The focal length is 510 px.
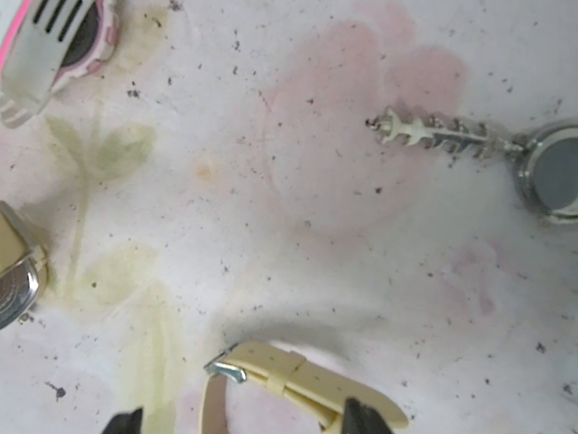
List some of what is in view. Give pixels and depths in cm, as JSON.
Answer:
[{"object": "pink watch", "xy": [46, 22], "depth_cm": 13.9}]

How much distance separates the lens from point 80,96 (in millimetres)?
155

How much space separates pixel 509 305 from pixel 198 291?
0.313 feet

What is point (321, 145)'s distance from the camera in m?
0.15

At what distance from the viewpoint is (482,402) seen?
0.17m

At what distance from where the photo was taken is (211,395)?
0.17 metres

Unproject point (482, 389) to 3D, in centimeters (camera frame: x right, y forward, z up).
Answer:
(5.8, 17.0, -4.8)

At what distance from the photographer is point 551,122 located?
5.92 inches

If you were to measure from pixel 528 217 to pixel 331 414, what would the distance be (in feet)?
0.26

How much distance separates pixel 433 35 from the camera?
5.76 inches

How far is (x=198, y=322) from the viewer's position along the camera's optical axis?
0.17m

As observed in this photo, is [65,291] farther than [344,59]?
Yes

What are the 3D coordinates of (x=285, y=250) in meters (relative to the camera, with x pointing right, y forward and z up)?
(-0.002, 0.163, -0.009)

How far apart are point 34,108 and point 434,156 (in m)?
0.12

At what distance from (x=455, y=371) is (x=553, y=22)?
0.10m

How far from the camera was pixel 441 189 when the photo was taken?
157 mm
